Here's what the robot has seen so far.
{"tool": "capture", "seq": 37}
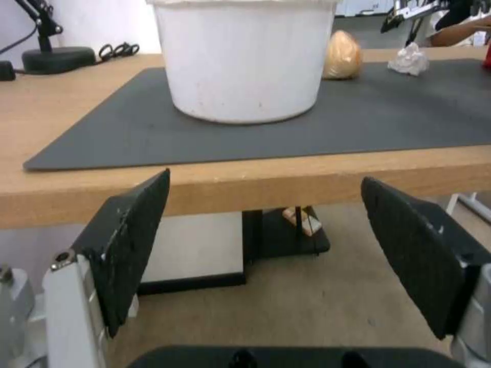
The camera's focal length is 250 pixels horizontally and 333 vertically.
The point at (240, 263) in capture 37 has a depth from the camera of 1088 mm.
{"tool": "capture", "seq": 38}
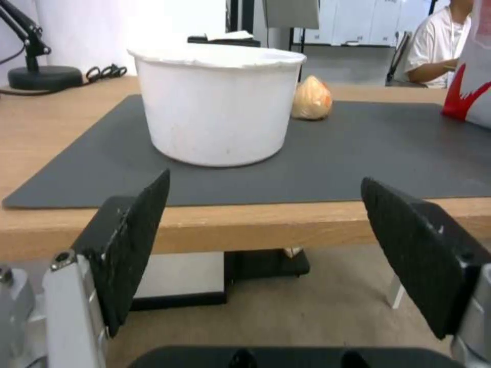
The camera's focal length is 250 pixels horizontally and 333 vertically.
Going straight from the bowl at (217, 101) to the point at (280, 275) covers 1073 mm.
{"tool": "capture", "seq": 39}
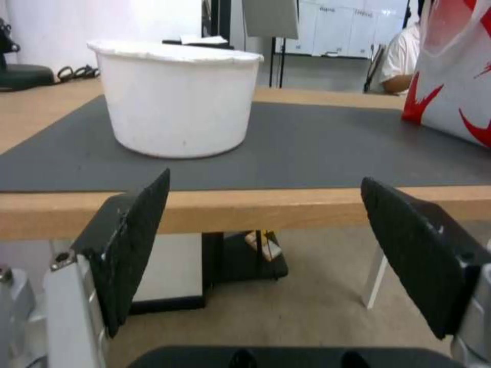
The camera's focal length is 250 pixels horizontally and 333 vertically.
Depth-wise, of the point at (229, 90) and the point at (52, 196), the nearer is the point at (52, 196).
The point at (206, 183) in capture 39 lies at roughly 278 mm from the camera.
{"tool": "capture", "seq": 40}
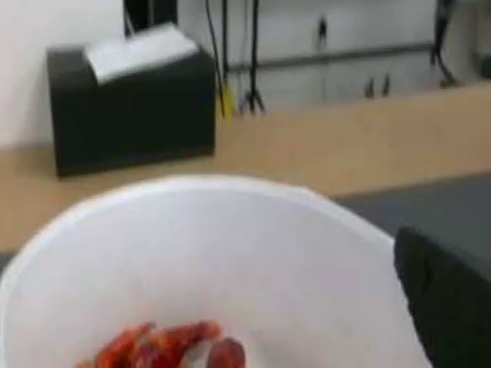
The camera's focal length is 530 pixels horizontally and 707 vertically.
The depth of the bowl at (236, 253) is 377 mm.
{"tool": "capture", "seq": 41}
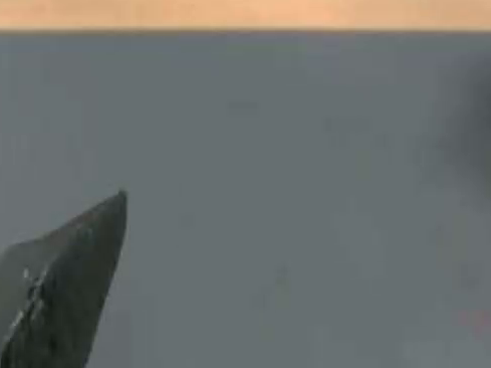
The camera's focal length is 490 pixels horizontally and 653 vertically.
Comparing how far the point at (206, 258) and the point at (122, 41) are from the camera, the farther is the point at (122, 41).
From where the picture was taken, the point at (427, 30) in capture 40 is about 3506 mm away.
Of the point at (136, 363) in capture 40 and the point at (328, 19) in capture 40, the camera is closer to the point at (136, 363) in capture 40.
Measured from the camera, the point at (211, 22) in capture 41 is 484 mm away.
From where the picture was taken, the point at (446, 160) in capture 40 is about 706 mm away.
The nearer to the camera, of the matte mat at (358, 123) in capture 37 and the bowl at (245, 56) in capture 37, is the bowl.
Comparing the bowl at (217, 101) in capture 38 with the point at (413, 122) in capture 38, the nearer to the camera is the bowl at (217, 101) in capture 38.
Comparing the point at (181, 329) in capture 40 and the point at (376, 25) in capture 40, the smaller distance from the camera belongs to the point at (181, 329) in capture 40.
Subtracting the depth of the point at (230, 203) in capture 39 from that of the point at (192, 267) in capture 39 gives 803 mm.
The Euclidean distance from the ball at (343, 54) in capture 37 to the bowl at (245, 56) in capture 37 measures 254 mm.
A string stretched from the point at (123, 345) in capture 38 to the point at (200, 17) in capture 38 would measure 953 mm.
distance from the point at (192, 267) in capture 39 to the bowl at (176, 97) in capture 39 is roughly 868 mm
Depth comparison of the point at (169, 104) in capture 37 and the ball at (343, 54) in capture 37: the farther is the ball at (343, 54) in capture 37.
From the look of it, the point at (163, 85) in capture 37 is 415 mm from the camera.
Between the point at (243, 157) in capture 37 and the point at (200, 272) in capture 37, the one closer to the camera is the point at (243, 157) in capture 37.
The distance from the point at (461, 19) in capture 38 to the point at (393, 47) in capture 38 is 1070 mm.
